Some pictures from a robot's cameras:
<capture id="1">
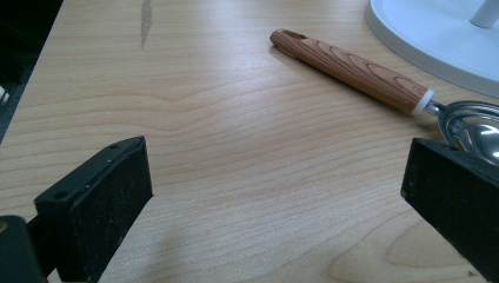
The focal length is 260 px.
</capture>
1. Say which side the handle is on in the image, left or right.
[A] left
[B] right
[B] right
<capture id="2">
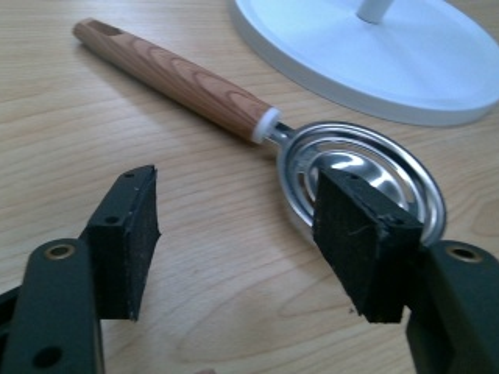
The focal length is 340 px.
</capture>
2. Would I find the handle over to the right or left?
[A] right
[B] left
[B] left
